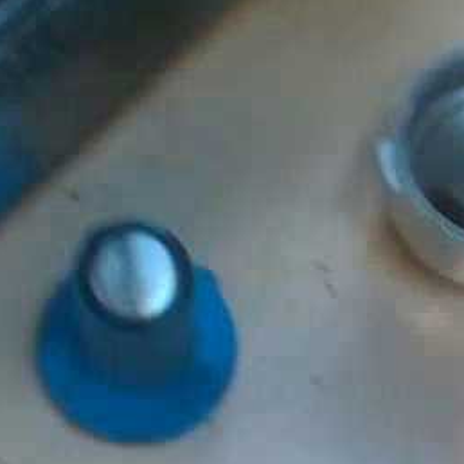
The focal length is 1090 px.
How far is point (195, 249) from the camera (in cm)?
30.3
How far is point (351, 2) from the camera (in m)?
0.331
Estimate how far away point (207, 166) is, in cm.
30.9
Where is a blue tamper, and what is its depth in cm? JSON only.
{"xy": [137, 349], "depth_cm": 23.8}
